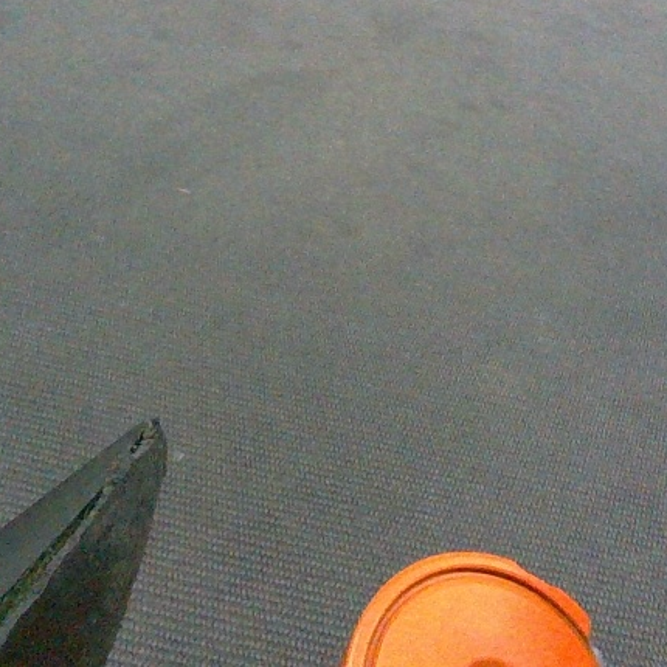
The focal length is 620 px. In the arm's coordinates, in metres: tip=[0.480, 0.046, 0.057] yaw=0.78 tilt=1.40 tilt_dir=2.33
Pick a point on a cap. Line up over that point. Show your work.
Cap: pixel (473, 615)
Spot straight below the gripper: (331, 656)
Gap right in the image ≈ 0.014 m
Gap up in the image ≈ -0.021 m, ignoring height (the point only appears above the landing spot because of the viewpoint)
Image right, in the arm's axes = (cos(yaw), sin(yaw)) = (cos(0.78), sin(0.78)) = (0.711, 0.703)
Image up, in the arm's axes = (-sin(yaw), cos(yaw)) = (-0.703, 0.711)
Move = gap right * image right + gap up * image up = 0.014 * (0.711, 0.703) + (-0.021) * (-0.703, 0.711) = (0.025, -0.005) m
Target = tip + move = (0.480, 0.046) + (0.025, -0.005) = (0.505, 0.041) m
Distance to move = sqrt(0.025^2 + (-0.005)^2) = 0.025 m
Already lined up (within 0.02 m)? 0.025 >= 0.02, so no
